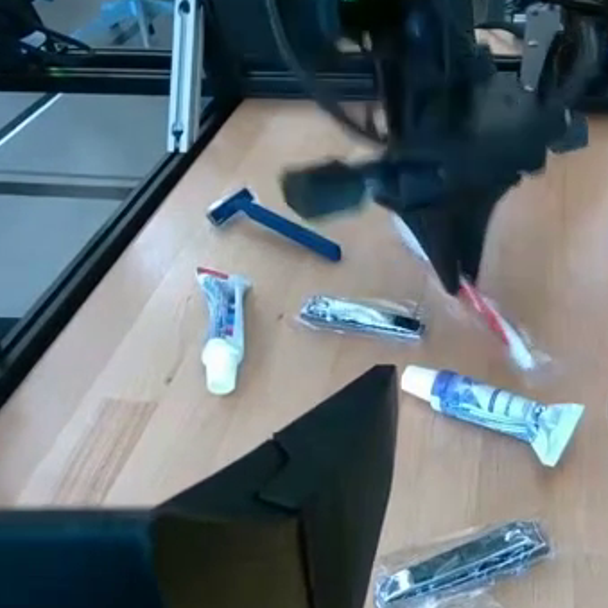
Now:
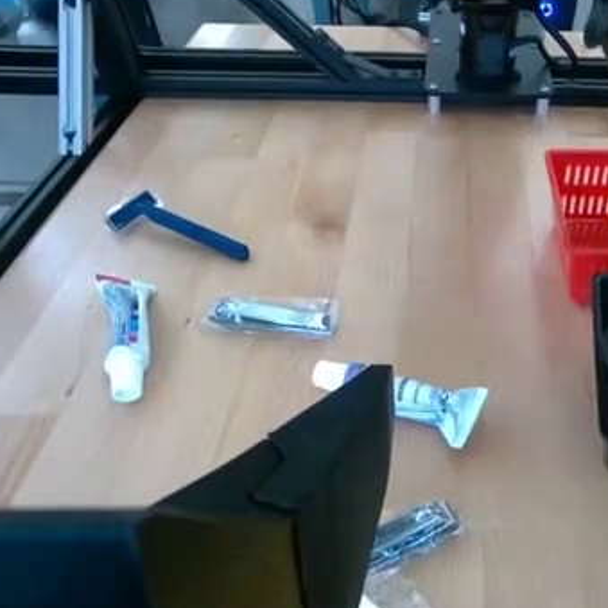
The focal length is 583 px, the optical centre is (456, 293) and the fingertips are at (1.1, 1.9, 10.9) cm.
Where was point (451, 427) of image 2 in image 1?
[543, 443]
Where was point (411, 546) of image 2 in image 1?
[498, 567]
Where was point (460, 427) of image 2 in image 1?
[553, 444]
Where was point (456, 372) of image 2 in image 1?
[551, 385]
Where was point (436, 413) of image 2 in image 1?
[528, 427]
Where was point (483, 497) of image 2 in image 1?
[576, 521]
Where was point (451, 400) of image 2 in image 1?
[544, 415]
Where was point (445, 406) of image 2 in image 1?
[538, 420]
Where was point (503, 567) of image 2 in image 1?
[595, 597]
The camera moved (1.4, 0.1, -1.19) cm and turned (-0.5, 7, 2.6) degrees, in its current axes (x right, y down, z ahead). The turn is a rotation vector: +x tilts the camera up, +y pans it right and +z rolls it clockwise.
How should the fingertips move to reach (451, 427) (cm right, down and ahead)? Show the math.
In image 1: (543, 443)
Lens distortion: small
With the camera's turn undone = (543, 443) rotated by (0.5, -7, -2.6) degrees = (478, 433)
Shift in x = 478 − 451 = 27 px
Pixels from centre = 478 − 456 = 22 px
Depth = (focal length × move right − pixels from centre × move ahead) / shift = (583 × 1.4 − 22 × (-1.19)) / 27 = (816.2 − (-26.18)) / 27 = 842.38 / 27 = 31.2 cm
Right of the camera = (x − centre x) × depth / focal length = (451 − 456) × 31.2 / 583 = -0.3 cm
Down from the camera = (y − centre y) × depth / focal length = (427 − 293) × 31.2 / 583 = 7.2 cm
From the fingertips = (right, down, depth) − fingertips = (-0.3, 7.2, 31.2) − (1.1, 1.9, 10.9) = (-1.4, 5.3, 20.3) cm
Between the fingers? no
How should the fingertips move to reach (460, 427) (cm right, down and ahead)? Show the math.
In image 1: (553, 444)
Lens distortion: small
With the camera's turn undone = (553, 444) rotated by (0.5, -7, -2.6) degrees = (487, 434)
Shift in x = 487 − 460 = 27 px
Pixels from centre = 487 − 456 = 31 px
Depth = (focal length × move right − pixels from centre × move ahead) / shift = (583 × 1.4 − 31 × (-1.19)) / 27 = (816.2 − (-36.89)) / 27 = 853.09 / 27 = 31.6 cm
Right of the camera = (x − centre x) × depth / focal length = (460 − 456) × 31.6 / 583 = 0.2 cm
Down from the camera = (y − centre y) × depth / focal length = (427 − 293) × 31.6 / 583 = 7.3 cm
From the fingertips = (right, down, depth) − fingertips = (0.2, 7.3, 31.6) − (1.1, 1.9, 10.9) = (-0.9, 5.4, 20.7) cm
Between the fingers? no
